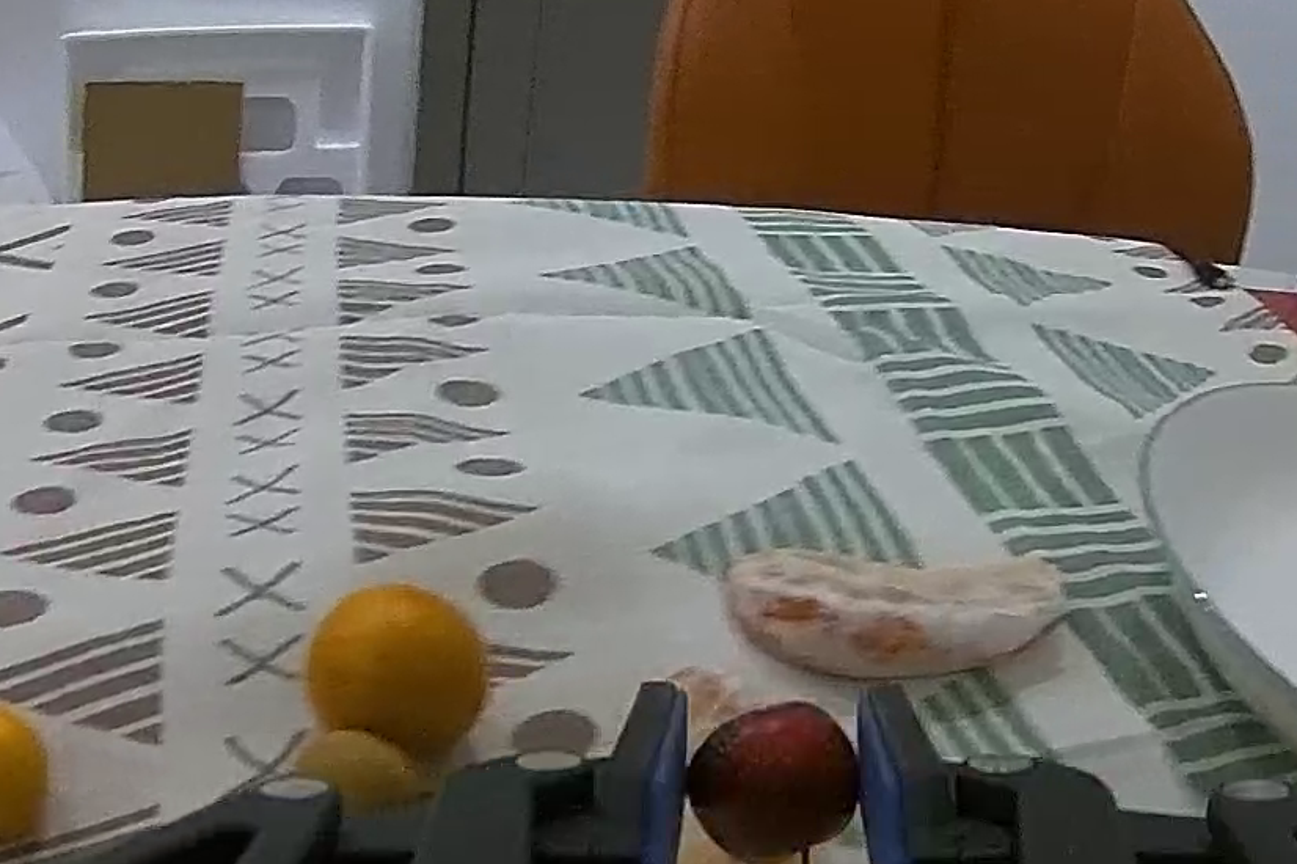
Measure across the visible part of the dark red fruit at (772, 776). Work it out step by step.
Real size ≈ 1.8 cm
Opposite edges: (756, 709), (792, 855)
Apparent size = √((792 − 756)² + (855 − 709)²) = 150 px
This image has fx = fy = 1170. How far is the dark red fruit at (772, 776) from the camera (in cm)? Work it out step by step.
Distance from the camera = focal length × real size ÷ apparent size = 1170 × 1.8 ÷ 150 = 14.0 cm
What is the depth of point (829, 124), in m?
0.757
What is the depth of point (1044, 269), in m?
0.530
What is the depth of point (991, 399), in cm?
40.2
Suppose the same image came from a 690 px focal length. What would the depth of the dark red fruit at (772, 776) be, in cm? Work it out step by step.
Distance from the camera = focal length × real size ÷ apparent size = 690 × 1.8 ÷ 150 = 8.3 cm
